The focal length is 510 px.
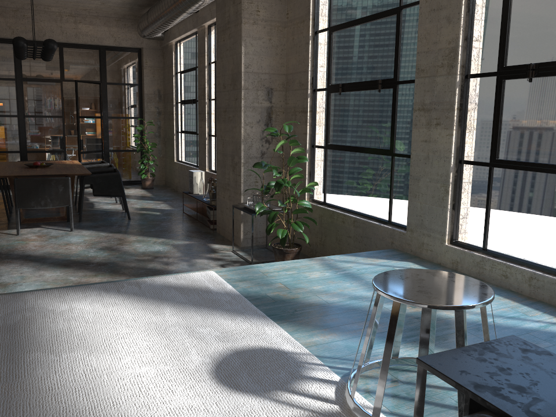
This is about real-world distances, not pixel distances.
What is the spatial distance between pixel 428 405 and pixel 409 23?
10.8 feet

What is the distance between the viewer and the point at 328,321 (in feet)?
9.38

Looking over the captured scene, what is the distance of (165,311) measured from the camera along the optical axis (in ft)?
9.63

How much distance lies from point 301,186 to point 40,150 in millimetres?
7510

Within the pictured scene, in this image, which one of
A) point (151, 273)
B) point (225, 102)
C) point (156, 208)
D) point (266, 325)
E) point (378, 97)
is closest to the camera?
point (266, 325)

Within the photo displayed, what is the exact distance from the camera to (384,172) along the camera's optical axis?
15.4 feet

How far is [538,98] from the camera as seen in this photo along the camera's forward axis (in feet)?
10.7

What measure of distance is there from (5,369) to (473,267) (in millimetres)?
3015

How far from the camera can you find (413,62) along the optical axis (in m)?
4.27

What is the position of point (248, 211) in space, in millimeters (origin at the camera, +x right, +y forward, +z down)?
(-320, 5616, 28)

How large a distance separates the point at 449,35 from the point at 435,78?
1.06 feet

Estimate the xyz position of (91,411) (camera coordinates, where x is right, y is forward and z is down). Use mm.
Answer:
(-700, 1928, 761)

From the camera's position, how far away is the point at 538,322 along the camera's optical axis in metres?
2.90

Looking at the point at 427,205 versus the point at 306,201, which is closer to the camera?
the point at 427,205

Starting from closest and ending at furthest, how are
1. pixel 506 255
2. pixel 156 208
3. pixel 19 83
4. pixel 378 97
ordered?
pixel 506 255 < pixel 378 97 < pixel 156 208 < pixel 19 83

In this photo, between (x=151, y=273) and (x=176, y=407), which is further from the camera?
(x=151, y=273)

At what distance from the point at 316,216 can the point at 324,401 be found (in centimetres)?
378

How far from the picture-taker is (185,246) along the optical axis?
6320mm

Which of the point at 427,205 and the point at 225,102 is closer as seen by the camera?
the point at 427,205

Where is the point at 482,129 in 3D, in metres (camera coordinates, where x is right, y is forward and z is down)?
(1.46, 3.67, -0.56)

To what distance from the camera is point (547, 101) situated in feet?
10.5

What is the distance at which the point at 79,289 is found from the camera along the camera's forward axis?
129 inches

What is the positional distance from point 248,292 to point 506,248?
5.91ft
